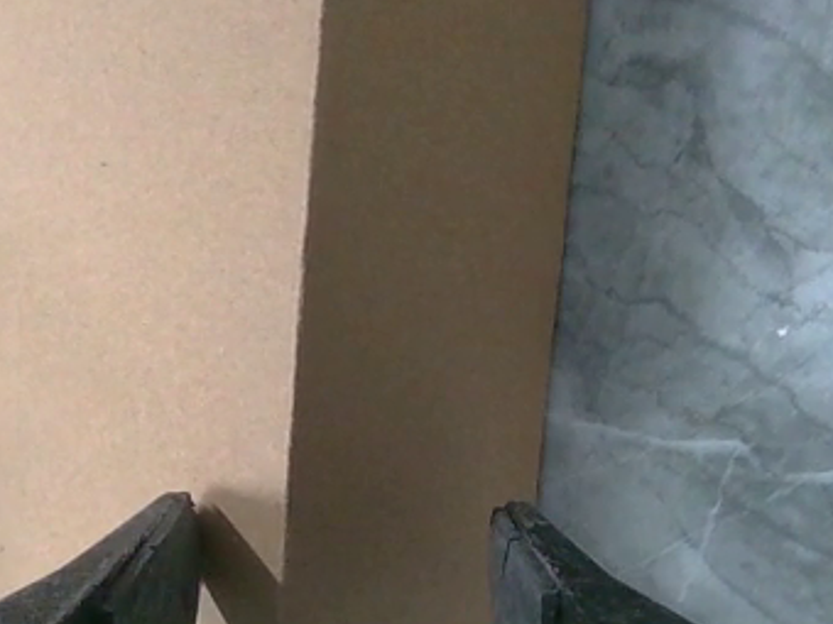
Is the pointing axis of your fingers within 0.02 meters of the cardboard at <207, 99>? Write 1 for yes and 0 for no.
0
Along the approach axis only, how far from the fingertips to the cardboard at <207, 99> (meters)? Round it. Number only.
0.04
